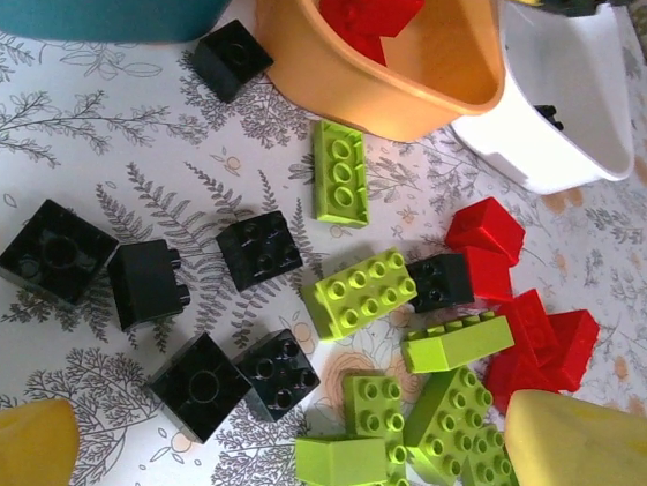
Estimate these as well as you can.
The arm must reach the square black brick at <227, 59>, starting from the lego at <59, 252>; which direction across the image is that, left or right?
right
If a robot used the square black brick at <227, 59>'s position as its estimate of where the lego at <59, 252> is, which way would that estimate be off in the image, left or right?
right
